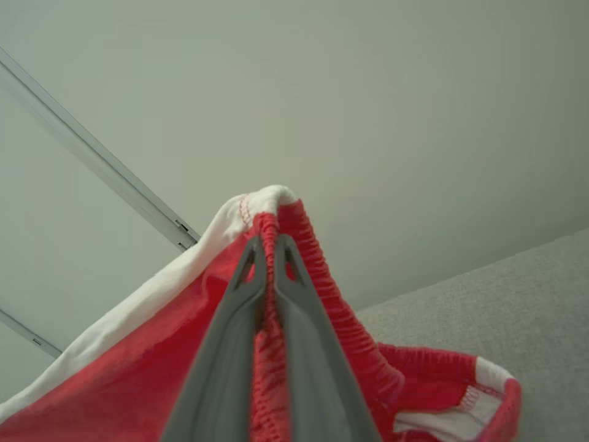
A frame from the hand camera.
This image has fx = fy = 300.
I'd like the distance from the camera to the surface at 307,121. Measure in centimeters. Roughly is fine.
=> It's 43 centimeters away.
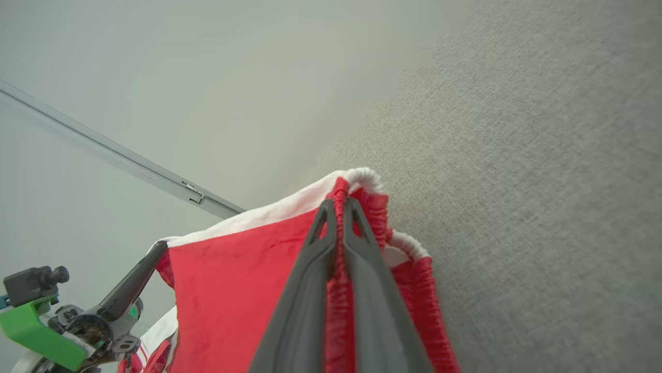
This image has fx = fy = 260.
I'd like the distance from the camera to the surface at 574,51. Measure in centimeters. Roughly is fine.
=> It's 12 centimeters away.
